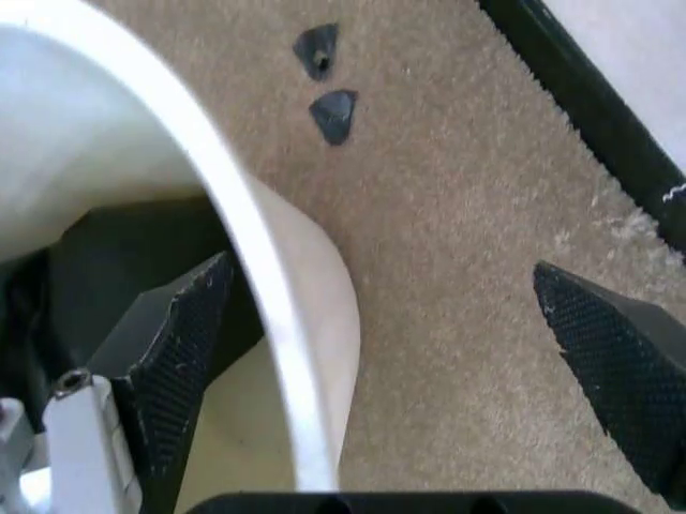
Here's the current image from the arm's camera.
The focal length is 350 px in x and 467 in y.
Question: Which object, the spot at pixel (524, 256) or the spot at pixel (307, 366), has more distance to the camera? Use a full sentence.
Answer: Of the two, the spot at pixel (524, 256) and the spot at pixel (307, 366), the farther is the spot at pixel (524, 256).

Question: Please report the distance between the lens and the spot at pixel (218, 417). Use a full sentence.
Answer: In camera coordinates, the spot at pixel (218, 417) has a depth of 38.4 centimeters.

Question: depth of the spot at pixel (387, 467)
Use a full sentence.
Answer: Seen from the camera, the spot at pixel (387, 467) lies at a depth of 35.8 centimeters.

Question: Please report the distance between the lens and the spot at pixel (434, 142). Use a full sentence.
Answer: Looking through the camera, the spot at pixel (434, 142) is about 34.9 centimeters away.

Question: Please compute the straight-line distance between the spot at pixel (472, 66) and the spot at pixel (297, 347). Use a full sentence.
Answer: The Euclidean distance from the spot at pixel (472, 66) to the spot at pixel (297, 347) measures 32.7 centimeters.

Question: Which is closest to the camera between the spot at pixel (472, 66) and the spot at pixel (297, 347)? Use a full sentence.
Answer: Out of the spot at pixel (472, 66) and the spot at pixel (297, 347), closest to the camera is the spot at pixel (297, 347).

